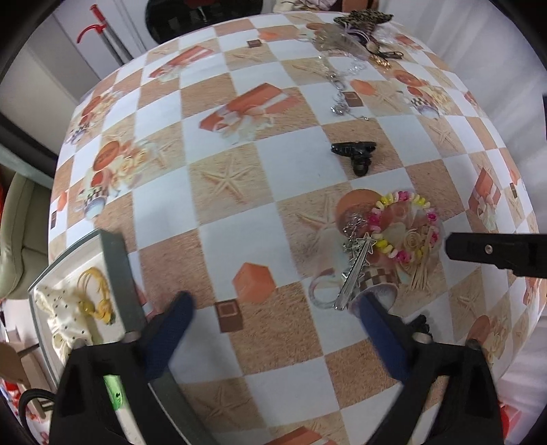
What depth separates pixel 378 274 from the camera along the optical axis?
15.2 cm

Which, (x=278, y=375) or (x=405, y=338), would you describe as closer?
(x=405, y=338)

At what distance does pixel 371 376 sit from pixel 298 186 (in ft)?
0.57

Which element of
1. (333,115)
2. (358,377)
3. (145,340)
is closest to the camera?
(145,340)

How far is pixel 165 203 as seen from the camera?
17.0 centimetres

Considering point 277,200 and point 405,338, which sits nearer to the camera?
point 405,338

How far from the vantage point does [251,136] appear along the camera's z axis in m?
0.18

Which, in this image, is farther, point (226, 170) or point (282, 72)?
point (282, 72)

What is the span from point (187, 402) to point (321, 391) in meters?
0.12

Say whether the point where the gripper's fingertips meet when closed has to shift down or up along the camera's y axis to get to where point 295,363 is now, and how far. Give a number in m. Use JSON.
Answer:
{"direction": "down", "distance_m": 0.065}

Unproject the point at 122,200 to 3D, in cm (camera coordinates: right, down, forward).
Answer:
(-15.8, -3.5, 17.4)

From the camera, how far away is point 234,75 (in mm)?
200

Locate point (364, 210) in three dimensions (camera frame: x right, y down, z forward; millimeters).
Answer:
(73, -20, 163)

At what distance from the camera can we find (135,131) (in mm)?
190

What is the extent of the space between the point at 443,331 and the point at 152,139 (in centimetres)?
35.8

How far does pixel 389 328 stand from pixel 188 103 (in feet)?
0.88

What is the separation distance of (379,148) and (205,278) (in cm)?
19.4

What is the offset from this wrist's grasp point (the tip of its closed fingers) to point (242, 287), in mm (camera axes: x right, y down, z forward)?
(-25, 5, 24)

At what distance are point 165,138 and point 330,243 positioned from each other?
0.637ft

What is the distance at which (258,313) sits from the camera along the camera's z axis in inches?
5.93

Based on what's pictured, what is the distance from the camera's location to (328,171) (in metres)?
0.17

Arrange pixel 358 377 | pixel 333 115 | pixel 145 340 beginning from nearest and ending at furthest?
1. pixel 145 340
2. pixel 358 377
3. pixel 333 115

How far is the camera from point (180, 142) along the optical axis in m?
0.18

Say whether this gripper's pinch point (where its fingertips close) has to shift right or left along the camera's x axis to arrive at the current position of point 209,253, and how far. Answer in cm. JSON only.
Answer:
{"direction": "left", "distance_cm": 5.2}

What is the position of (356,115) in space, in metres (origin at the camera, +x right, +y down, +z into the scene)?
(0.083, -0.122, 0.183)

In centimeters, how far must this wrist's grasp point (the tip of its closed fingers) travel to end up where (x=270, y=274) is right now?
2.6

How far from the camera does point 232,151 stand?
17.7 cm
